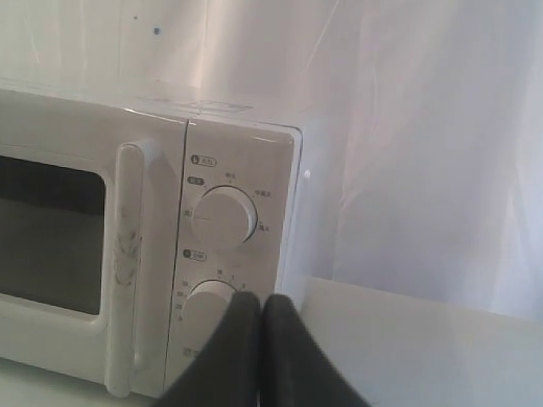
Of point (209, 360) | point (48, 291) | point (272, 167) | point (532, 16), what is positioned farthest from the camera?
point (532, 16)

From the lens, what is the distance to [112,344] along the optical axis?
0.405m

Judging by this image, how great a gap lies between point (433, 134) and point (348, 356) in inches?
14.87

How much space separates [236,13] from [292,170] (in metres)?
0.510

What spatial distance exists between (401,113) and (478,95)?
0.109m

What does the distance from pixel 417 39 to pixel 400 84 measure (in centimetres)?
6.6

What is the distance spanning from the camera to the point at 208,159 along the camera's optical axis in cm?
37.4

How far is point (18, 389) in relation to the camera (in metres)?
0.455

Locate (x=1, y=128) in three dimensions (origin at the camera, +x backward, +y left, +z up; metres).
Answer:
(-0.415, 0.218, 0.060)

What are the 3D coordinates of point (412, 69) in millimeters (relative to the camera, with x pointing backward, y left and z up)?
(-765, -209, 198)

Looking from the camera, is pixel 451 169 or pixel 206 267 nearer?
pixel 206 267

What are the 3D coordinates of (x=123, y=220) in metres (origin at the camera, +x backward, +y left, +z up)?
(-0.365, 0.105, -0.012)

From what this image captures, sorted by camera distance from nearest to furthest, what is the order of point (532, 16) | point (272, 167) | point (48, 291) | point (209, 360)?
1. point (209, 360)
2. point (272, 167)
3. point (48, 291)
4. point (532, 16)

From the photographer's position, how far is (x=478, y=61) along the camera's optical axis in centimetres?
74.4

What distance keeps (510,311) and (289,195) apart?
0.596 metres

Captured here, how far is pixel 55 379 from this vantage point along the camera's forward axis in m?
0.474

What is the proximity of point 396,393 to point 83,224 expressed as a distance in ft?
1.115

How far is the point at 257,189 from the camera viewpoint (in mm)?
371

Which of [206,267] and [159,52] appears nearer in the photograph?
[206,267]

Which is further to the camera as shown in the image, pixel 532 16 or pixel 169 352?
pixel 532 16

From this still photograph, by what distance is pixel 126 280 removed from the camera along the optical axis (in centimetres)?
38.0

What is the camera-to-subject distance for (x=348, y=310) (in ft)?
2.254

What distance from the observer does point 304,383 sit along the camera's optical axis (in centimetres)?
8.0
